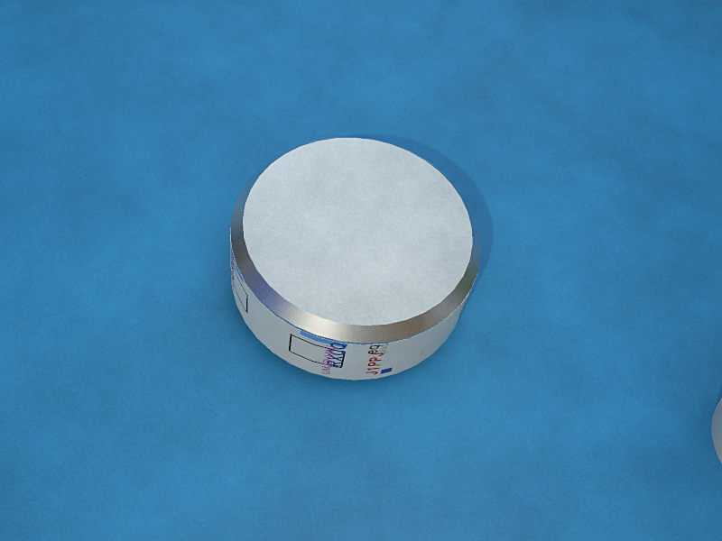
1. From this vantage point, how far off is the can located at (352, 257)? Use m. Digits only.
0.272
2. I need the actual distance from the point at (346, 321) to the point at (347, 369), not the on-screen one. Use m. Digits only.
0.023
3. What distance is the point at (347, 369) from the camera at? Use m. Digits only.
0.275
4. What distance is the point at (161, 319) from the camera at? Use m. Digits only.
0.291
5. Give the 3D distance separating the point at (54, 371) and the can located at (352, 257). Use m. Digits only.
0.105
